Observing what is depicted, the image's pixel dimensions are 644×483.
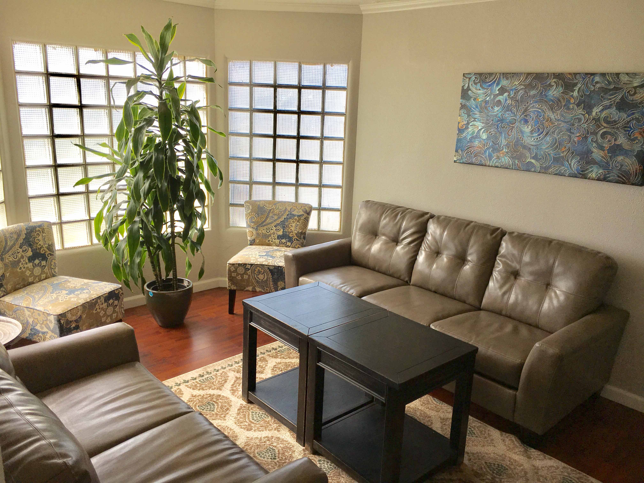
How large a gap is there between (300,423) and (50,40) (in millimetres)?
2978

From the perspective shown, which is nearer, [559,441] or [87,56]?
[559,441]

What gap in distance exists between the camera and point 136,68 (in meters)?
3.82

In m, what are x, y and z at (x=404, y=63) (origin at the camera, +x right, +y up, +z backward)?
(0.63, 1.38, -3.87)

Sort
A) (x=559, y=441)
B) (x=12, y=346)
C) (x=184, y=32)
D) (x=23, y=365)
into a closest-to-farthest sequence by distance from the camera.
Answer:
(x=23, y=365)
(x=559, y=441)
(x=12, y=346)
(x=184, y=32)

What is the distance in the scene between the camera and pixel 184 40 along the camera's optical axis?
3992 millimetres

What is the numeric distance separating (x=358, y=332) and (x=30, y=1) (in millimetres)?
2977

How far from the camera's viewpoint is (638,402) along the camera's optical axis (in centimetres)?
290

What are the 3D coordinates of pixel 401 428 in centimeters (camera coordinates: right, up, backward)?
(32, -76, -202)

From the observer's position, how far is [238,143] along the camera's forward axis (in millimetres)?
4395

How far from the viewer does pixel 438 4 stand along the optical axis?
3.55m

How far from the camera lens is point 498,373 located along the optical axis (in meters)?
2.55

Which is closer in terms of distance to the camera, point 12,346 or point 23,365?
point 23,365

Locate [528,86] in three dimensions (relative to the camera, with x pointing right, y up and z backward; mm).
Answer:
(1294, 974, -3141)

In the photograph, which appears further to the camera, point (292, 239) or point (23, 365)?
point (292, 239)

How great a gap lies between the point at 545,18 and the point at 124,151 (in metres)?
2.81

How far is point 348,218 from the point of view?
14.7ft

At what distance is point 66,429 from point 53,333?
1886 millimetres

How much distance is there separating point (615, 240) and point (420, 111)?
165cm

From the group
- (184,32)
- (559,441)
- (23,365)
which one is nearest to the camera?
(23,365)

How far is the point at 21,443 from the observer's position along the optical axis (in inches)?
43.8

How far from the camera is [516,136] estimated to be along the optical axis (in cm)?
324

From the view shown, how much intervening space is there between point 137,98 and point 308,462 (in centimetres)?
259
